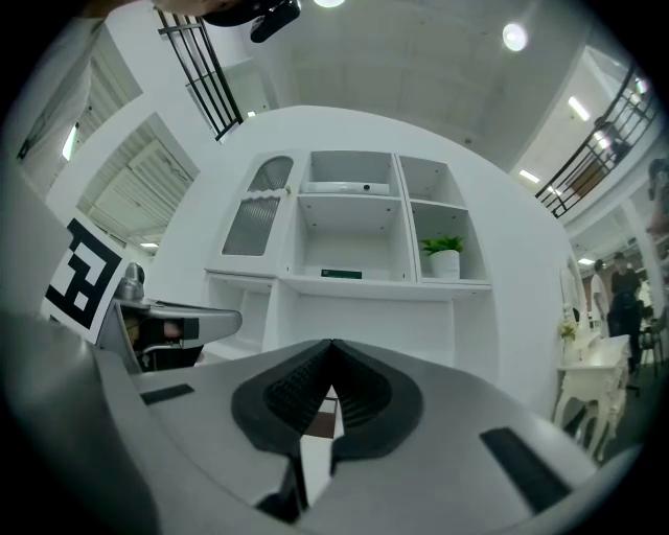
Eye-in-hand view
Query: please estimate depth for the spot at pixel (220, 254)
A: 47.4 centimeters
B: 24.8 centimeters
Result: A
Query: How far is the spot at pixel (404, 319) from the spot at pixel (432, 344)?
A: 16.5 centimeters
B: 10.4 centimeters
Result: A
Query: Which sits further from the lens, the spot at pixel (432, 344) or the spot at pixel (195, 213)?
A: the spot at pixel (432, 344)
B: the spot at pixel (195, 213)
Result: B
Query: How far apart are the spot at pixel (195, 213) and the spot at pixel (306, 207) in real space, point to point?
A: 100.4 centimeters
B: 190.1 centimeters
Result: A
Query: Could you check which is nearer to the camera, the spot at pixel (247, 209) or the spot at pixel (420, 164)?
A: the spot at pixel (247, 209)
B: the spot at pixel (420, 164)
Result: A
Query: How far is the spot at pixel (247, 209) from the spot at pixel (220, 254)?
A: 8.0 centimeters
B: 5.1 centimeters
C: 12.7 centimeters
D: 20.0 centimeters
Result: D
